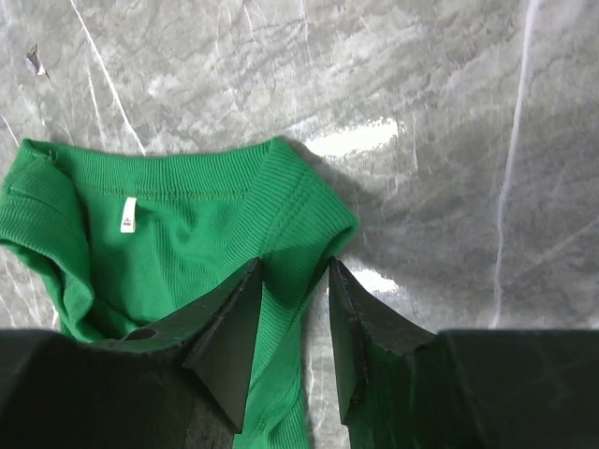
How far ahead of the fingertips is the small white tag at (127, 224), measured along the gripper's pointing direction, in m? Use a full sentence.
The axial distance from the jaws to the small white tag at (127, 224) is 0.040 m.
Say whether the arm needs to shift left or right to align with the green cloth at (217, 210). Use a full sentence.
Aligning the TCP with the green cloth at (217, 210) requires a shift to the left.
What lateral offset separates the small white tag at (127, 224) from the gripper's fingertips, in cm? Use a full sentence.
The off-center distance of the small white tag at (127, 224) from the gripper centerline is 8.9 cm to the left.
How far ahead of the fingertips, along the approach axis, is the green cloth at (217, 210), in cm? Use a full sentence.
Along where the gripper points, the separation between its tips and the green cloth at (217, 210) is 3.5 cm.
